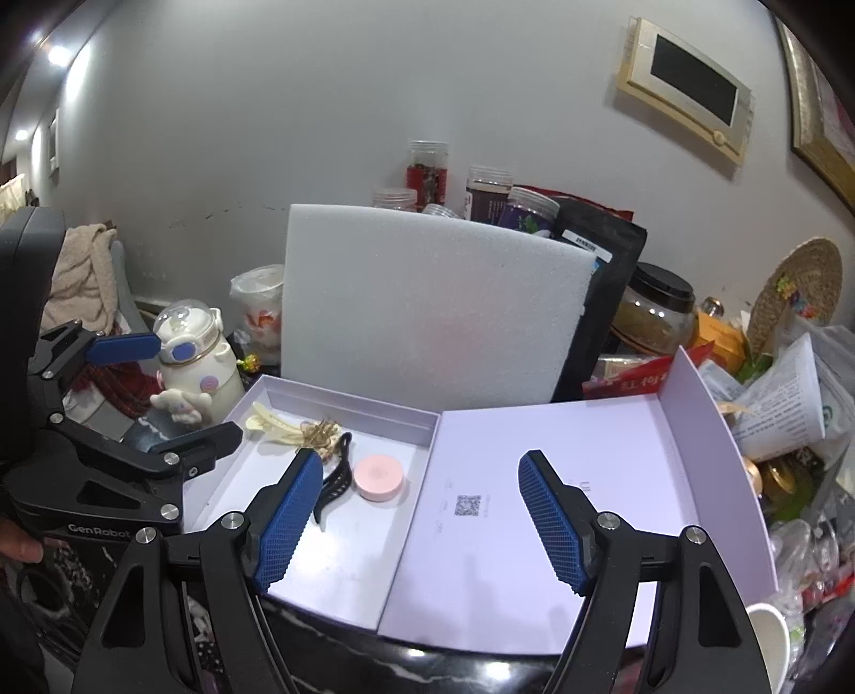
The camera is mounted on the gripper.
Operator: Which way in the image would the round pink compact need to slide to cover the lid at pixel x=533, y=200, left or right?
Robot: right
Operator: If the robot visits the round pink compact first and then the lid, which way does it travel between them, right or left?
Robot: right
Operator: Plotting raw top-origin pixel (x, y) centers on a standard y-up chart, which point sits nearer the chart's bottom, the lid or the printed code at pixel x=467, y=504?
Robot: the lid
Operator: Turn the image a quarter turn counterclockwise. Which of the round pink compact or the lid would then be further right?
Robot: the round pink compact
